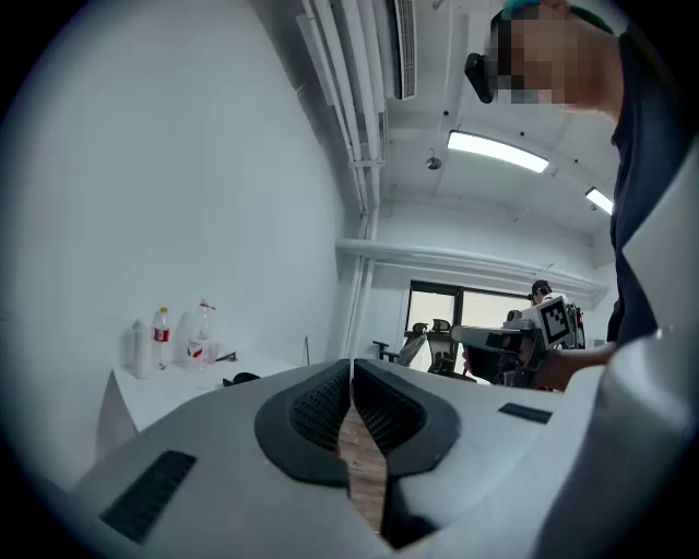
range to point x=424, y=209 (meters)	2.63
depth reading for point x=355, y=206 (meters)	2.73
point x=387, y=297 ↔ point x=419, y=252 distance (meters)	0.86
camera depth of point x=438, y=265 (meters)	2.48
distance from point x=438, y=265 to point x=419, y=249 (meters)	0.60
lens-to-point x=465, y=239 distance (meters)	2.37
estimated depth of point x=419, y=249 (meters)	2.17
